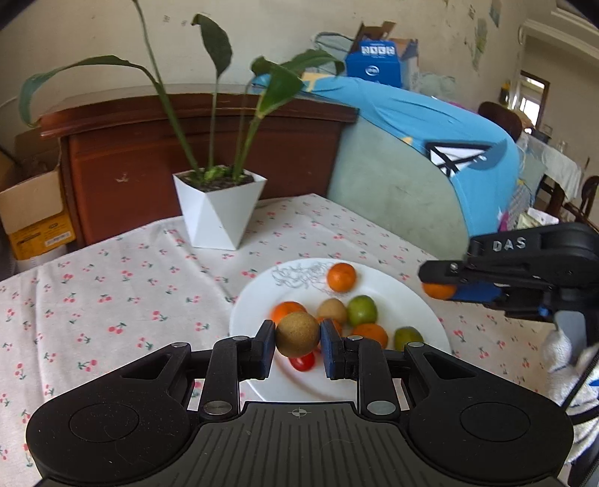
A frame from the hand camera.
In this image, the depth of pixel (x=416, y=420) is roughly 0.053 m.
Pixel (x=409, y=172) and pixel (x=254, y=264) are 0.294 m apart.
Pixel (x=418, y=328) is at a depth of 0.255 m.
